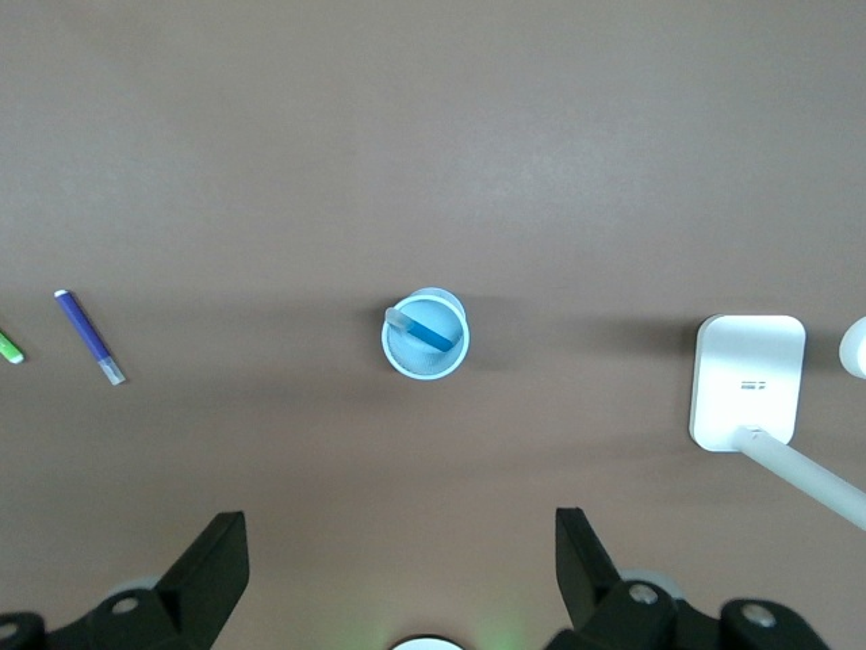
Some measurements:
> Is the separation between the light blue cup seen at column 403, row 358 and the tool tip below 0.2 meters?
no
